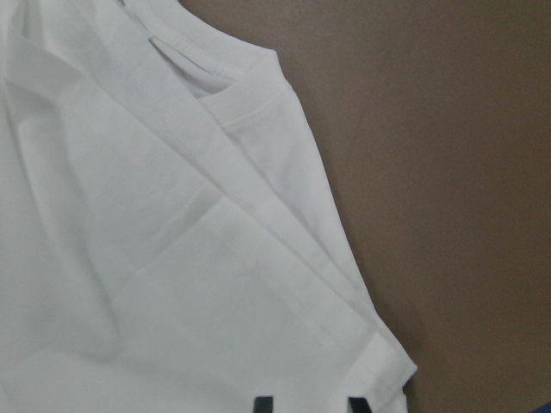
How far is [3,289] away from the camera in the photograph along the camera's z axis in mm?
227

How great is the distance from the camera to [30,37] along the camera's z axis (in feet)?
0.848

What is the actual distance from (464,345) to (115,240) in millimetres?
198

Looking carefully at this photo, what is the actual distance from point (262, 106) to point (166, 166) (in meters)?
0.067

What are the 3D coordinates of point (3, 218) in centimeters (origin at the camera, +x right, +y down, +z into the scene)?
(-16.1, 0.8, 23.5)

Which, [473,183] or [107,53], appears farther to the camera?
[107,53]

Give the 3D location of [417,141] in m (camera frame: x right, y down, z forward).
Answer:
(0.082, -0.037, 0.230)

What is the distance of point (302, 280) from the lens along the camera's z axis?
216 millimetres

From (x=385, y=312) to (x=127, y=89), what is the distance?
7.96 inches

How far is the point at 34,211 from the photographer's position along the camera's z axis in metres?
0.234

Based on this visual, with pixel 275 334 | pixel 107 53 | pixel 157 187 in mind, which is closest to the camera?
pixel 275 334

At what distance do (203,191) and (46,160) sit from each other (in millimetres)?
100

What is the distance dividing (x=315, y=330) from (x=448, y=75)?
167 millimetres

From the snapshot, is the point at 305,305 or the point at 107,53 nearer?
the point at 305,305

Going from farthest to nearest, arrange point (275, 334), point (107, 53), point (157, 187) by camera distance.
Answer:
point (107, 53)
point (157, 187)
point (275, 334)

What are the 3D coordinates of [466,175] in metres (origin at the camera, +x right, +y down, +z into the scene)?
(0.106, -0.016, 0.223)

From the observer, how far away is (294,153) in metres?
0.232

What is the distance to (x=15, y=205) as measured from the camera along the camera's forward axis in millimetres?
236

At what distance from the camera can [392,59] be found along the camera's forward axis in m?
0.241

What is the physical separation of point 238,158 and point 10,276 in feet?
0.482

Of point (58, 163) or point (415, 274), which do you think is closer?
point (415, 274)

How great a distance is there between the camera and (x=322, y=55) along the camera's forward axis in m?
0.245

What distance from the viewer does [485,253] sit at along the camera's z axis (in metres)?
0.214
